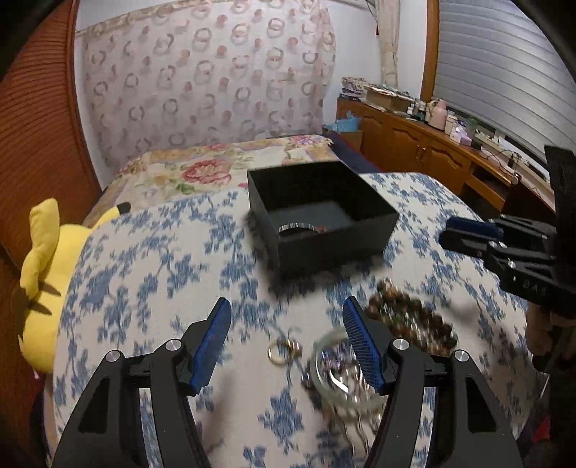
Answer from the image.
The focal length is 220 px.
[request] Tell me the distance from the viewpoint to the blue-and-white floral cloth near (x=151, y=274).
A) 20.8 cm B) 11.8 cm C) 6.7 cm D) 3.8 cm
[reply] A)
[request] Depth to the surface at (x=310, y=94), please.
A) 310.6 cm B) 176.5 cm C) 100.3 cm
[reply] B)
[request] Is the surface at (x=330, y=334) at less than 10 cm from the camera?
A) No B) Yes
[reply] A)
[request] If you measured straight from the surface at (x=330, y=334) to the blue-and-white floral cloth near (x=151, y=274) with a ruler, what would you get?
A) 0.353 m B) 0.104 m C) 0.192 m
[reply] C)
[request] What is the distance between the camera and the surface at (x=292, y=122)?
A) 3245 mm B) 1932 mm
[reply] B)
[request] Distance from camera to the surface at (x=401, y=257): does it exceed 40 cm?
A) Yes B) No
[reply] B)
